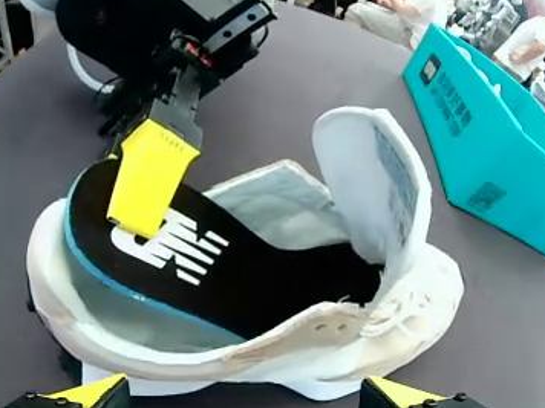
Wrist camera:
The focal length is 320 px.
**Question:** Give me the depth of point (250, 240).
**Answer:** Roughly 0.158 m.

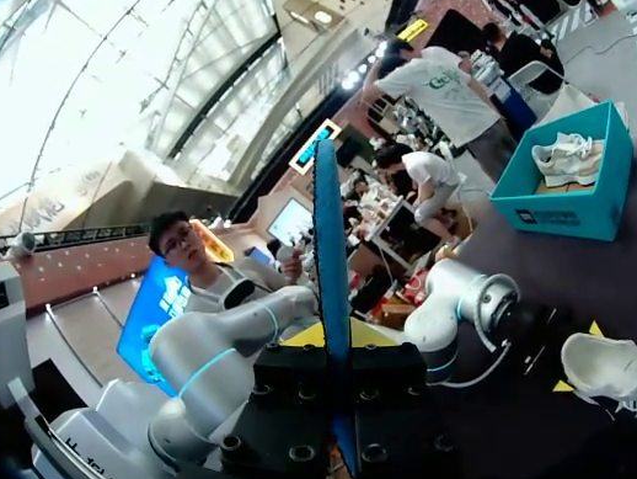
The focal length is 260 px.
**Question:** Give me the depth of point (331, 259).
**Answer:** Roughly 0.088 m.

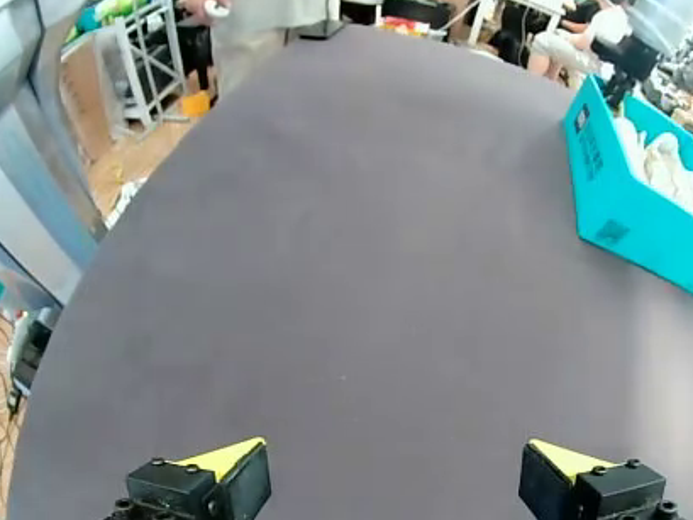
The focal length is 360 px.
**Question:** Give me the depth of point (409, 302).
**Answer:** Roughly 0.377 m.

